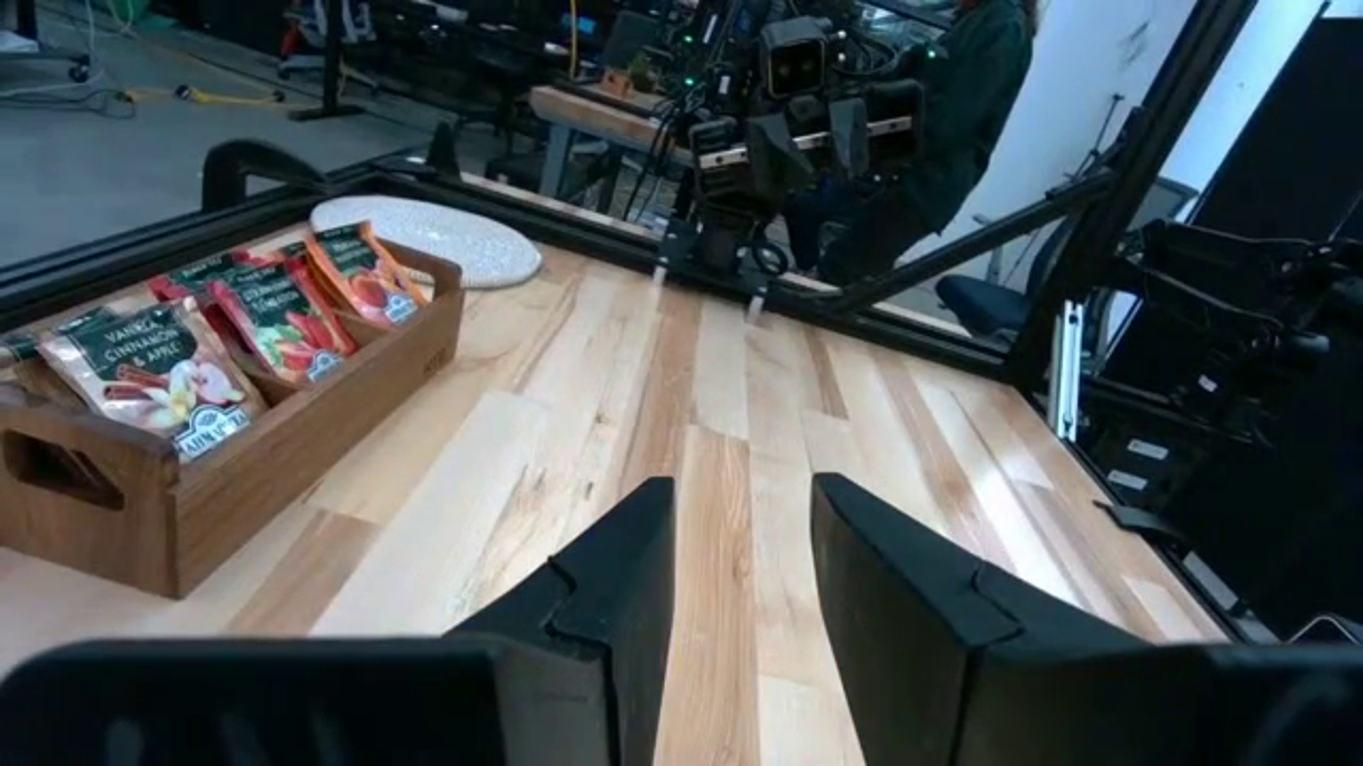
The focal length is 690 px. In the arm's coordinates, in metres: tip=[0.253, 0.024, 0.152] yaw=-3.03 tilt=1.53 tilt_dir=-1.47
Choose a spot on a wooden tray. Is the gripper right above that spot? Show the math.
Wooden tray: pixel (214, 479)
Going straight down, the gripper lands: below the picture
Offset right in the picture ≈ -0.155 m
Offset up in the picture ≈ 0.120 m
Picture right, in the arm's axes = (cos(yaw), sin(yaw)) = (cos(-3.03), sin(-3.03)) = (-0.994, -0.111)
Picture up, in the arm's axes = (-sin(yaw), cos(yaw)) = (0.111, -0.994)
Move = offset right × picture right + offset up × picture up = -0.155 × (-0.994, -0.111) + 0.120 × (0.111, -0.994) = (0.167, -0.102) m
Goal = tip + move = (0.253, 0.024) + (0.167, -0.102) = (0.420, -0.078) m
Length of the move = √(0.167² + (-0.102)²) = 0.196 m
Lined up (within 0.02 m)? 0.196 ≥ 0.02, so no
